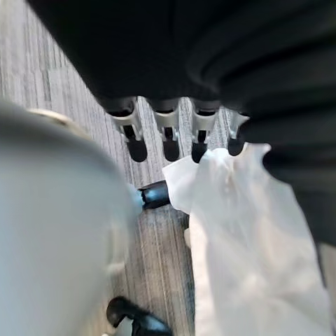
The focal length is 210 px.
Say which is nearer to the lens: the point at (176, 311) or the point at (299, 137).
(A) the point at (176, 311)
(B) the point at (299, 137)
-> (B) the point at (299, 137)
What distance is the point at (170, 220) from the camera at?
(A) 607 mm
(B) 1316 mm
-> (A) 607 mm
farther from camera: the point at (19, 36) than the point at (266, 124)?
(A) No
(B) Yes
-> (B) Yes
